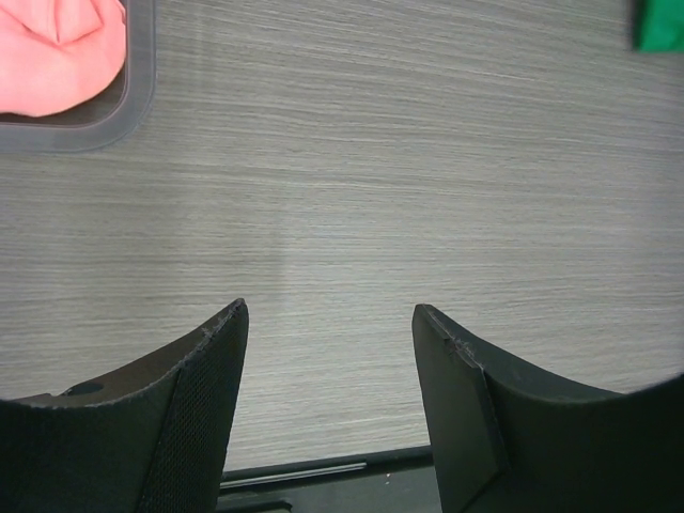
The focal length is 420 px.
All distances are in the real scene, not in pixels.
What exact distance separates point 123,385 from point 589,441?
7.5 centimetres

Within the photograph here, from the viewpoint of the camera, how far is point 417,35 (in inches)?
13.66

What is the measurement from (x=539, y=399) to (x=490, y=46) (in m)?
0.384

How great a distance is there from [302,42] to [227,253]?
17.2cm

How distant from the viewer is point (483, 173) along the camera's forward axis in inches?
14.64

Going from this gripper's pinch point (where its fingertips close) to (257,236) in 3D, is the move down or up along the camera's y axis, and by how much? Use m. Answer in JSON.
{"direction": "up", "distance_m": 0.035}

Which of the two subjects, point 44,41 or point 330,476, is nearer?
point 44,41

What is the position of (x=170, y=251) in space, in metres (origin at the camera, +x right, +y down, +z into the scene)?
(-0.123, -0.005, 0.299)

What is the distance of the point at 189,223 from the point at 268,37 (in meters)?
0.151

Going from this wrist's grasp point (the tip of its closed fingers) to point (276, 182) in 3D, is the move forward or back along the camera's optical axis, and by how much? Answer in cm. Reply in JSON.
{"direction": "forward", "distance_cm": 16.9}

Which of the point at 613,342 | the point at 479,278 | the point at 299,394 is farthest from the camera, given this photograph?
the point at 613,342

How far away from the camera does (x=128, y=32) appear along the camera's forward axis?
28.3 cm

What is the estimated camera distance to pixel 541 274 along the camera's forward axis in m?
0.396

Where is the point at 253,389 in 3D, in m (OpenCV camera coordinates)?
(-0.068, 0.100, 0.321)

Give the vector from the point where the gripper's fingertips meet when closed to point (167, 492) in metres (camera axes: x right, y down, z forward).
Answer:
(-0.029, 0.025, -0.072)

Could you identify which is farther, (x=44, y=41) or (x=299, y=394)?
(x=299, y=394)

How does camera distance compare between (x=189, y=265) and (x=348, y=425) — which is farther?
(x=348, y=425)

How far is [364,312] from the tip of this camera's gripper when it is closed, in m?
0.199

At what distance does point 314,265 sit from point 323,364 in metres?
0.080

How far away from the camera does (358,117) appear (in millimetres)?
335

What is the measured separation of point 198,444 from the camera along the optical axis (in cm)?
9.4

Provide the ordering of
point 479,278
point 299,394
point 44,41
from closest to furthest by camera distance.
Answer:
point 44,41, point 299,394, point 479,278

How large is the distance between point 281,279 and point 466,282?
0.164m

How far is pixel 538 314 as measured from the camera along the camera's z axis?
1.304 ft

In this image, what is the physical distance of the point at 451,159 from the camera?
36.2cm

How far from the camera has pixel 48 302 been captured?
278 mm

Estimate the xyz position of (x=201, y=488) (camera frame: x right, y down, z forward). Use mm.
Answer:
(-33, 53, 96)
